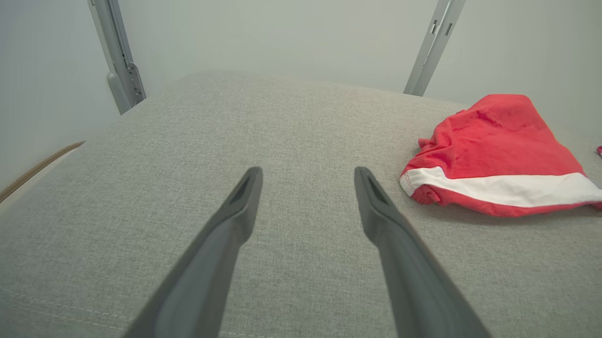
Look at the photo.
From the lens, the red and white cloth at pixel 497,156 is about 24.4 centimeters away.
